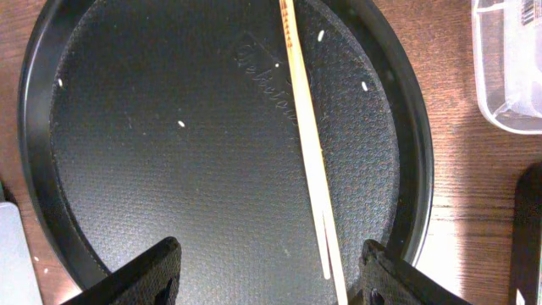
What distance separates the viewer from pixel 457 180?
174 millimetres

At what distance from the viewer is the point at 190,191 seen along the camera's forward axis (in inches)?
9.37

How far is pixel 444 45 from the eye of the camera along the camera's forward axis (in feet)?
0.54

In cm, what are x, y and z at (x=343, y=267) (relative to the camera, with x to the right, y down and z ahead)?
(5.6, 8.6, 20.4)

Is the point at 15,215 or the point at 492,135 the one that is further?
the point at 15,215

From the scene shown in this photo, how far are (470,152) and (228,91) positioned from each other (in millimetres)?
168

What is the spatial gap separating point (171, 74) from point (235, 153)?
3.31 inches

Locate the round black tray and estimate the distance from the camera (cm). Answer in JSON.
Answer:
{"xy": [170, 170], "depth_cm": 24.1}

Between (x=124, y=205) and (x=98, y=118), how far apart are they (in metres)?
0.09

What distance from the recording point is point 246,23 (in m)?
0.20

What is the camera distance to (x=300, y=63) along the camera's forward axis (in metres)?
0.19

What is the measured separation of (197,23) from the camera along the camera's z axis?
20.9cm

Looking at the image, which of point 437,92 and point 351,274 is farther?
point 351,274

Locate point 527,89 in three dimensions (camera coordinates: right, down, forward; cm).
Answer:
(13.9, -3.4, 14.7)

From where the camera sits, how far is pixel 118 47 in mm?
236

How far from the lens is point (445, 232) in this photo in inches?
7.14

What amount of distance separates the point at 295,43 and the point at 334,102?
0.05 meters

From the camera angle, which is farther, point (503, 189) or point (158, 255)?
point (503, 189)

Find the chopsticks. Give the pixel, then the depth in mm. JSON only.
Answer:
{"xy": [306, 136], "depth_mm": 193}
